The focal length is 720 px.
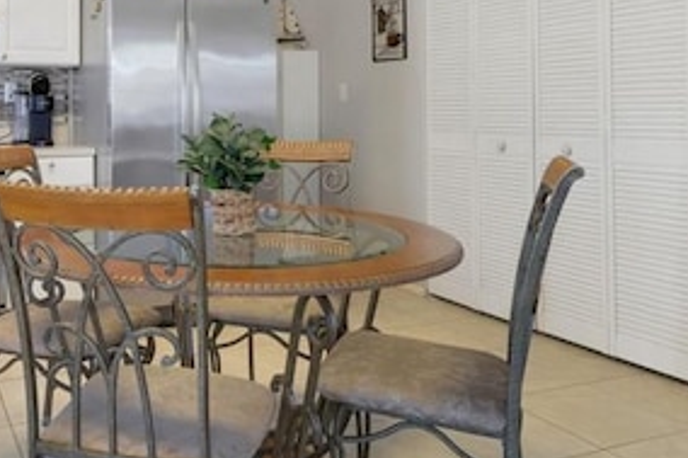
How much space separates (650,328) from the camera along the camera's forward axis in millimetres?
3405

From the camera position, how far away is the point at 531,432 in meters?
2.77

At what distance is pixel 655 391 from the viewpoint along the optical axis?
324cm

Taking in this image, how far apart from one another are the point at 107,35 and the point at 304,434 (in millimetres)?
2472

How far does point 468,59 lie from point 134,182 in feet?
6.30

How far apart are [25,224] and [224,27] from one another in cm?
275

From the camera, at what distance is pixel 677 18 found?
10.3 feet

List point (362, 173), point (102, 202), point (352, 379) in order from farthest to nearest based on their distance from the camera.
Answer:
point (362, 173) > point (352, 379) > point (102, 202)

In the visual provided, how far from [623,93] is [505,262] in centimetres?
107

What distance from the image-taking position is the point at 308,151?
281 centimetres

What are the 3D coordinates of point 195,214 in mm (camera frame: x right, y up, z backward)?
(-249, 24, -1172)

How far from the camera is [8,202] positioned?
1.23m

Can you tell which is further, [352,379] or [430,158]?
[430,158]

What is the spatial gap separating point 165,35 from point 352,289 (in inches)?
100

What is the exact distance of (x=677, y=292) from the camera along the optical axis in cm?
329

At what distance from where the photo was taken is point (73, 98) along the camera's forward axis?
396 cm

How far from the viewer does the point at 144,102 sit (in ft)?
11.7

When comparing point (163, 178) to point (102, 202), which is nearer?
point (102, 202)

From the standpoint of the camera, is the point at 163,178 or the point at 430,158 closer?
the point at 163,178

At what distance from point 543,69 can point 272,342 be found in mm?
1844

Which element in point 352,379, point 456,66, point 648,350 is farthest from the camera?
point 456,66

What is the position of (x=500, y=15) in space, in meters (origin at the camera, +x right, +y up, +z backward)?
(0.77, 1.11, -3.85)

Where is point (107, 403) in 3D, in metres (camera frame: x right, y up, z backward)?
(-0.47, -0.35, -1.41)
